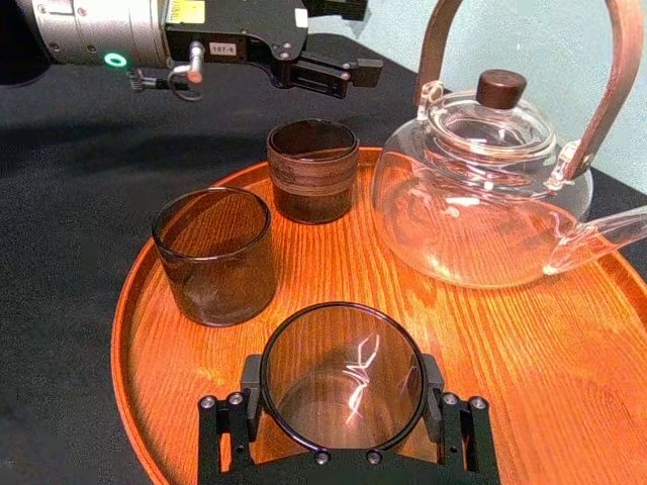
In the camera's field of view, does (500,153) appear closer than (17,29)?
Yes

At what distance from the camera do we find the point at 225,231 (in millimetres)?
271

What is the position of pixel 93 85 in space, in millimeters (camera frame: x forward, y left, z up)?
(560, 330, 232)

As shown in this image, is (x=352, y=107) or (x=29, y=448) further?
(x=352, y=107)

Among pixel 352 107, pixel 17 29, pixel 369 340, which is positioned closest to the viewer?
pixel 369 340

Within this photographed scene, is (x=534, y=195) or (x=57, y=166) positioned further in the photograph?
(x=57, y=166)

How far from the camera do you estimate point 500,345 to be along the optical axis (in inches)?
9.30

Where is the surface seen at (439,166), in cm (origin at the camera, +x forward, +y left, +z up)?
(24.6, -7.0, 5.1)

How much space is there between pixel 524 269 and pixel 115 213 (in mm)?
316

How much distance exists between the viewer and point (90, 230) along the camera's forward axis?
1.043 ft

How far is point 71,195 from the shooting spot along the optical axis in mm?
355

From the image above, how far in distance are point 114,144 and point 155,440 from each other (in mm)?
345

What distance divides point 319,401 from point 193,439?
0.06 meters

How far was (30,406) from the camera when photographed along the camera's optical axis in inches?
8.20

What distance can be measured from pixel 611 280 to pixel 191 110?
47.0 cm

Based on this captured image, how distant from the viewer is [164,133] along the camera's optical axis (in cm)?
44.8

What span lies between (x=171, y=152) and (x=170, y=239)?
0.695 feet

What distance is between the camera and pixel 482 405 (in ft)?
0.49

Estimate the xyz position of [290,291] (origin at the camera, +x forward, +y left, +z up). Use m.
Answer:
(0.268, 0.024, -0.029)

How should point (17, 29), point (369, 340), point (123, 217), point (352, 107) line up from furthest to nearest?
1. point (352, 107)
2. point (123, 217)
3. point (17, 29)
4. point (369, 340)

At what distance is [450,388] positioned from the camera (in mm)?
215

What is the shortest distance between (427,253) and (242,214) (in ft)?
0.40

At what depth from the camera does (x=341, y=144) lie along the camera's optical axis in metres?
0.33
